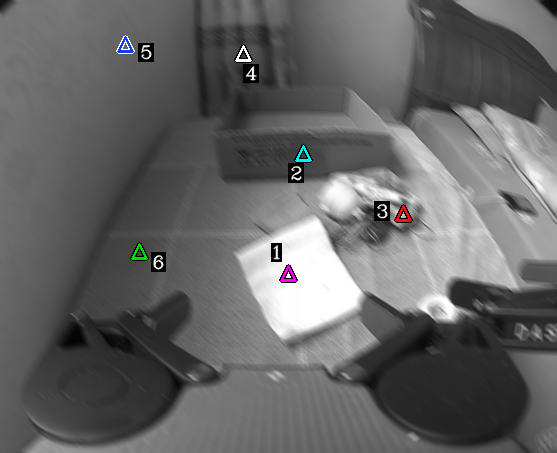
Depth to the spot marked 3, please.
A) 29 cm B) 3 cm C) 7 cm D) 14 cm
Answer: A
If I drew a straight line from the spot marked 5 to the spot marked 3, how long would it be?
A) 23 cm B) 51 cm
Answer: B
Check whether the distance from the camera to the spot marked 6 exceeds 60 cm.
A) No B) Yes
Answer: A
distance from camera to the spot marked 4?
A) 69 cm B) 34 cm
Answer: A
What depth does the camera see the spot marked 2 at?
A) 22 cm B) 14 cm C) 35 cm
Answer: C
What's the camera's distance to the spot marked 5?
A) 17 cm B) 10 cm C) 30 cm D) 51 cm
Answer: C
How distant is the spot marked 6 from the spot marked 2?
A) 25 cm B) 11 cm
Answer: A
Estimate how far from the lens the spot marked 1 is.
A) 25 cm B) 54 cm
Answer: A
